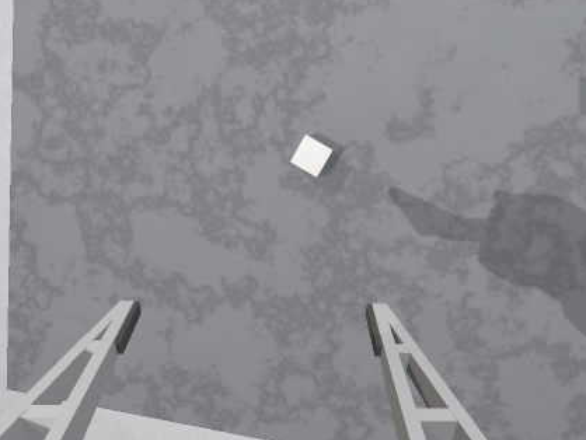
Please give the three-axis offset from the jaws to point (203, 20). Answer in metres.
0.060 m to the left; 0.058 m up; 0.300 m forward
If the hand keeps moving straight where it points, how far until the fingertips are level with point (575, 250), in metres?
approximately 0.193 m
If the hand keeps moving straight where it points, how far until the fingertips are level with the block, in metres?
approximately 0.225 m
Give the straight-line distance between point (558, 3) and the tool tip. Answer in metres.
approximately 0.344 m
